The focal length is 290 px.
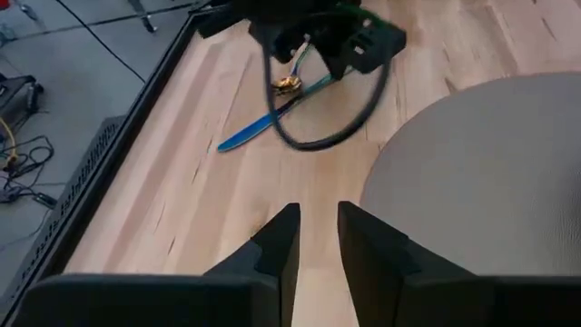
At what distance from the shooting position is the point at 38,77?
2652 mm

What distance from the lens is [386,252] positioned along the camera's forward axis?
0.068m

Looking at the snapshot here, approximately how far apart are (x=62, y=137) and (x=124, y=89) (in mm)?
533

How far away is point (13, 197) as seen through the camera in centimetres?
172.2

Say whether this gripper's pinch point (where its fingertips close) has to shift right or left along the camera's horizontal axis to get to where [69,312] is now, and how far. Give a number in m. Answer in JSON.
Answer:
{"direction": "left", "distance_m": 0.037}

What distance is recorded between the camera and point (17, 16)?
3.572m

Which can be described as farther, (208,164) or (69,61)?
(69,61)

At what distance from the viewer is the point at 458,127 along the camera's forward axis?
1.002ft

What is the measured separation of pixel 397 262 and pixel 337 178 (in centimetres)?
24.6

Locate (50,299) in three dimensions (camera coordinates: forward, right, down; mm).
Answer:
(34, -29, 16)

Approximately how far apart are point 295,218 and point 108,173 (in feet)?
1.280

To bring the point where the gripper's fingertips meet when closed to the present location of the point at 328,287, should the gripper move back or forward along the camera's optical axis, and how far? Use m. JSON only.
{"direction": "forward", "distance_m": 0.139}

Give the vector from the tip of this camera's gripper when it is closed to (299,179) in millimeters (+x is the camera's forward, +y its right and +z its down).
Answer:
(210, -3, -5)

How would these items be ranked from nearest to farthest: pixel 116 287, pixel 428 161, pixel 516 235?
pixel 116 287
pixel 516 235
pixel 428 161

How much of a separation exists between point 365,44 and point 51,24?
14.422 feet

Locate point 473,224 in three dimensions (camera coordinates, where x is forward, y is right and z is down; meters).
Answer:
(0.248, 0.153, 0.050)

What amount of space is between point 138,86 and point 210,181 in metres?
2.165

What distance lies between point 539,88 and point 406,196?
19.3 centimetres

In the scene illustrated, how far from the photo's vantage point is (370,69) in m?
0.274

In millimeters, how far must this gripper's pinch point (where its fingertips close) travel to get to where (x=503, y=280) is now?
75

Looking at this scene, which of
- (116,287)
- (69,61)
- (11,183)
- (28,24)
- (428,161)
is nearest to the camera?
(116,287)

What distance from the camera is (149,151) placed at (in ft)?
1.337

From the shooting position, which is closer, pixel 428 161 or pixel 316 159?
pixel 428 161

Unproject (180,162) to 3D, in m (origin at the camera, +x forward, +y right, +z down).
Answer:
(0.381, -0.146, -0.005)

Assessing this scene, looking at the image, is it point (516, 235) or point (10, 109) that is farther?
point (10, 109)

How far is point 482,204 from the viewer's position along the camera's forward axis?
10.04 inches

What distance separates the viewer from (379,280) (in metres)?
0.072
